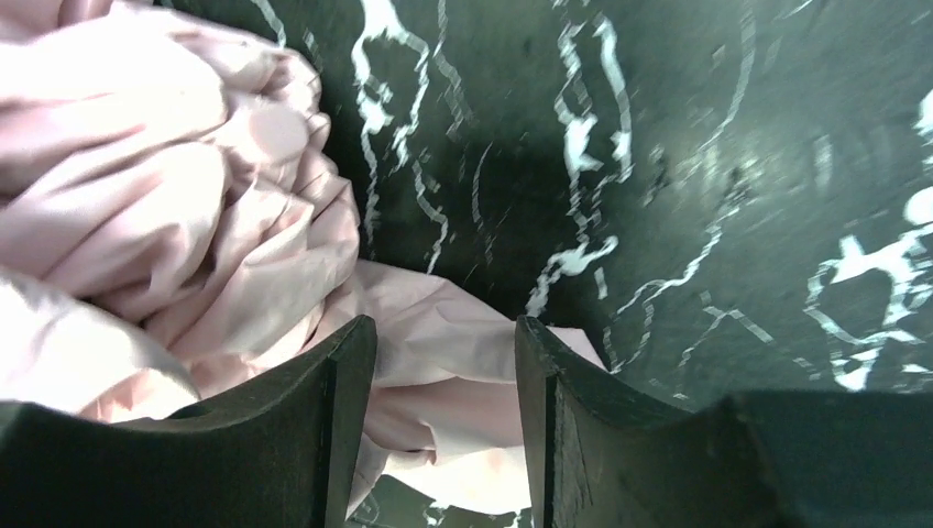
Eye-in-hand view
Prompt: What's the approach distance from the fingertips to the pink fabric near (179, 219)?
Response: 0.8 cm

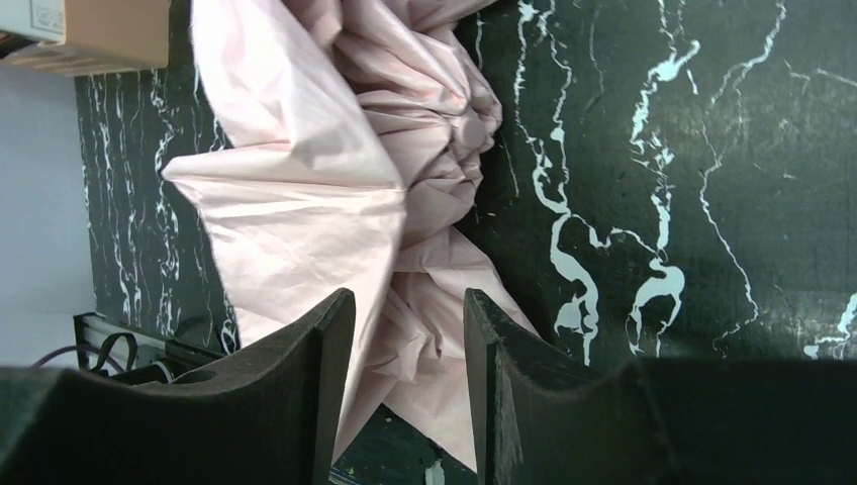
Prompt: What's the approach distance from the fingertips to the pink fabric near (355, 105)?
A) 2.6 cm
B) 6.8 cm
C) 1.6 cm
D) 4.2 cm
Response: B

